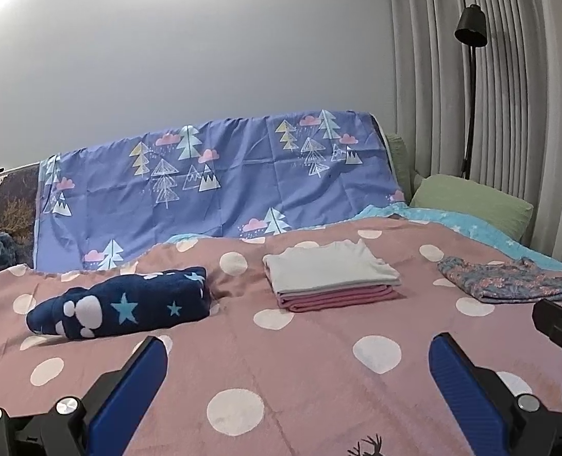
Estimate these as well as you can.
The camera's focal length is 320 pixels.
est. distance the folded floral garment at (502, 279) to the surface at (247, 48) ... 134.1 cm
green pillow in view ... true
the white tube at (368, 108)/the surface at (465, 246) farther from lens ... not in the image
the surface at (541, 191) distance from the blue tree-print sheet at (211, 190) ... 124.6 cm
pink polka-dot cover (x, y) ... (304, 376)
